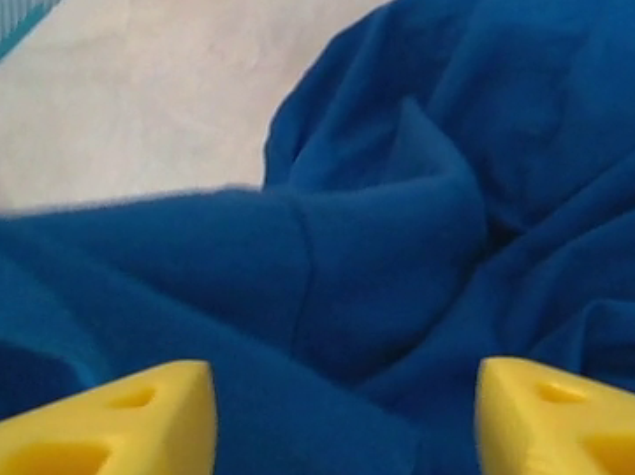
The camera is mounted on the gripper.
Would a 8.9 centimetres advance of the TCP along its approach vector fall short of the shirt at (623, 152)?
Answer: Yep.
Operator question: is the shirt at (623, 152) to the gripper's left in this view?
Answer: Nope.
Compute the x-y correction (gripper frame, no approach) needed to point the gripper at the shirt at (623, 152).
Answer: 12.1 centimetres right, 6.3 centimetres down.
